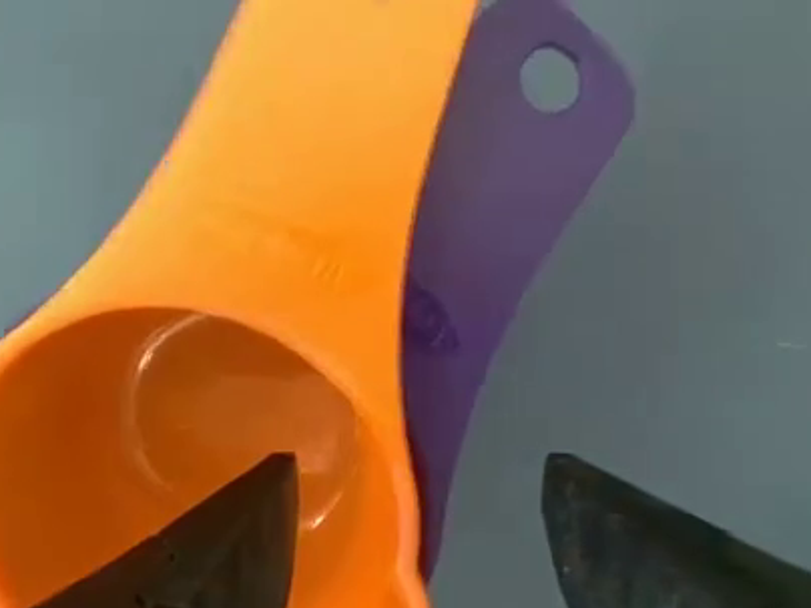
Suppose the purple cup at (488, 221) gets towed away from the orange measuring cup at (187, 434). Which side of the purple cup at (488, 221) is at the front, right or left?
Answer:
right
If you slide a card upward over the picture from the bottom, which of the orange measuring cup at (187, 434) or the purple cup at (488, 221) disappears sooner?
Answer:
the orange measuring cup
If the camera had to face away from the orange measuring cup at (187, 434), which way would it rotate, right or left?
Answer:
right
